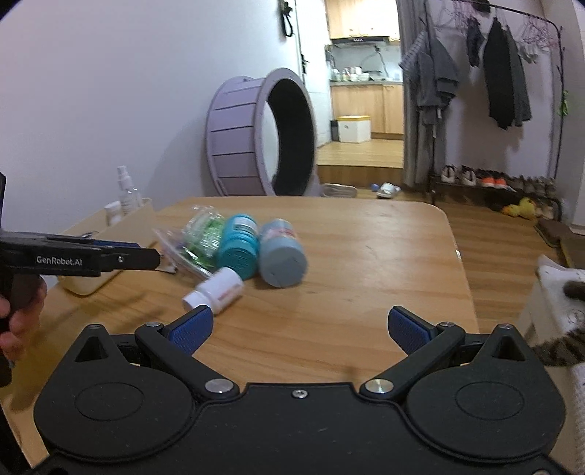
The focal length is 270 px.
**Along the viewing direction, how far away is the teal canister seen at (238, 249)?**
~11.2 inches

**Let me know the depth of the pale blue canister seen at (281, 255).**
~10.5 inches

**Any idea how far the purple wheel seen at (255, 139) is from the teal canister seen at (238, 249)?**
~35.9 inches

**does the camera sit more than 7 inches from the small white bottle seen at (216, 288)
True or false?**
true

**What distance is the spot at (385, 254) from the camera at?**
~12.7 inches

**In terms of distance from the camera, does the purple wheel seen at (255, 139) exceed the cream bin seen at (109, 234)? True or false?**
true

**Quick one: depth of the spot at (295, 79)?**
~51.9 inches

